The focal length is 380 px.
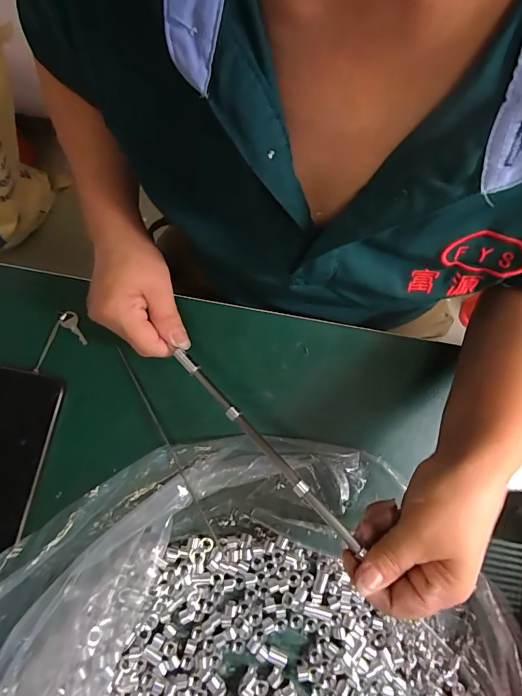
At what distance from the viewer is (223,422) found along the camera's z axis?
37.3 cm

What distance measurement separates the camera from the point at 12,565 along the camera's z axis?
310 mm

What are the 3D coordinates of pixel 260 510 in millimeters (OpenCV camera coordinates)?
(0, 150, 350)

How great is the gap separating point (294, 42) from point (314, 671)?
1.471ft

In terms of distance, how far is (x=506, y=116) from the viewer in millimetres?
150

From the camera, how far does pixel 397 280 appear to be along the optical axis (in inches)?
9.93

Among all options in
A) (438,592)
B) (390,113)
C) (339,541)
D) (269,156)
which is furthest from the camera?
(339,541)

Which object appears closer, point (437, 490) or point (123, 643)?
point (437, 490)

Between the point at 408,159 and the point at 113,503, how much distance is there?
350 millimetres

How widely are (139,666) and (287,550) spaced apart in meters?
0.157

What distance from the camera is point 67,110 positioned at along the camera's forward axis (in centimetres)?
33.8

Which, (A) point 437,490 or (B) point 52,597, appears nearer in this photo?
(A) point 437,490

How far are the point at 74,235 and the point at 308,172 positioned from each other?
3.963 feet

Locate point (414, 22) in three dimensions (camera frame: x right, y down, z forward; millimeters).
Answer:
(58, -122, 143)

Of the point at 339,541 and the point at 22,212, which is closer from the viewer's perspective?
the point at 339,541

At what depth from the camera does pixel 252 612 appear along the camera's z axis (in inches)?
13.36

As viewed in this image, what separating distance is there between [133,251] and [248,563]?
291 mm

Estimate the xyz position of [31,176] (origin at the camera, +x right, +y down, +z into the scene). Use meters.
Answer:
(-0.660, -0.495, 1.094)

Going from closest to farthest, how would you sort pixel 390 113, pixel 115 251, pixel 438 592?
pixel 390 113 < pixel 438 592 < pixel 115 251

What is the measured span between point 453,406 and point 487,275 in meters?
0.123

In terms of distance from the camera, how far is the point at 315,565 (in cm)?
34.8

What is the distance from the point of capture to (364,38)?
0.499ft

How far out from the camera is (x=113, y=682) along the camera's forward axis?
0.315 metres
